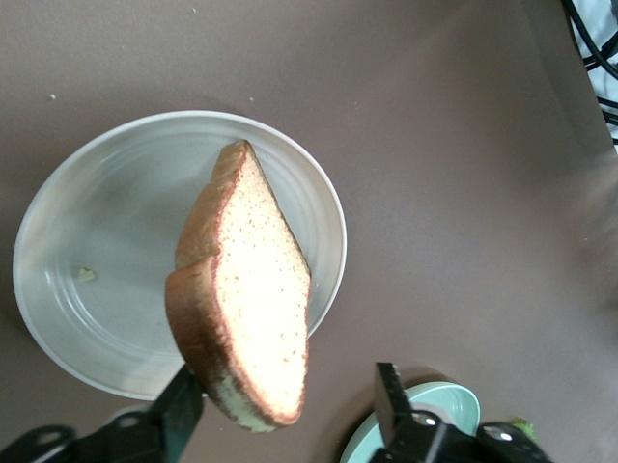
Q: When you look at this photo, can you tell me which of the two, point (250, 344) or the beige plate near (78, 222), is positioned farther away from the camera that took it? Reply in plain English.
A: The more distant is the beige plate near (78, 222).
Q: For my depth test, please say which of point (582, 391) and point (374, 357) is the farther object. Reply in plain English.
A: Point (582, 391) is deeper.
Q: Find the depth of point (118, 51). (in inches) Reply in plain English.
A: Somewhere near 7.8 in.
Q: What depth does the camera see point (512, 291) at (inches)? Reply in plain English.
A: 17.3 in from the camera.
Q: What is the distance between the camera and point (42, 342) (inches)? Reply in plain English.
A: It's about 8.3 in away.
Q: How far is point (587, 342) from me, looking through this camera (inches)? Reply in plain English.
A: 22.9 in or so.
